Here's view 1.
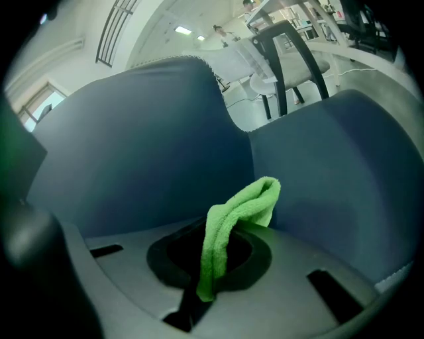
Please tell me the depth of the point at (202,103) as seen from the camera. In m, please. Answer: 0.18
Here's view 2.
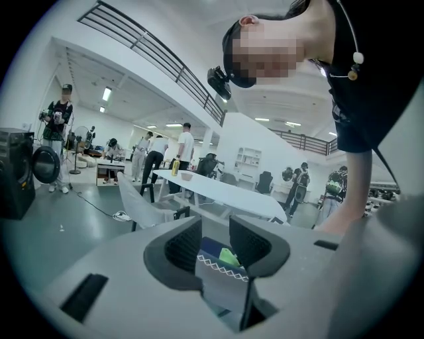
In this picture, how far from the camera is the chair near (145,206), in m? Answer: 0.42
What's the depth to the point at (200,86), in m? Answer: 2.84
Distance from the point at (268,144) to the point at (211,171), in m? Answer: 2.64
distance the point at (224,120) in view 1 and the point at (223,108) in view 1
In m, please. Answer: 0.03
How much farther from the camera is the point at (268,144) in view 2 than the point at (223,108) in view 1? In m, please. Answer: 3.27
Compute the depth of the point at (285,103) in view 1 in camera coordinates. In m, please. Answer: 0.30
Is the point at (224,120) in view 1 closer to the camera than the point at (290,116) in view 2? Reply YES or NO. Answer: YES
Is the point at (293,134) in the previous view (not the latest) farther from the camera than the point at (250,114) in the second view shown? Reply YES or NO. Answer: NO
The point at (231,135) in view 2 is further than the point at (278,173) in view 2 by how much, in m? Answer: 0.86
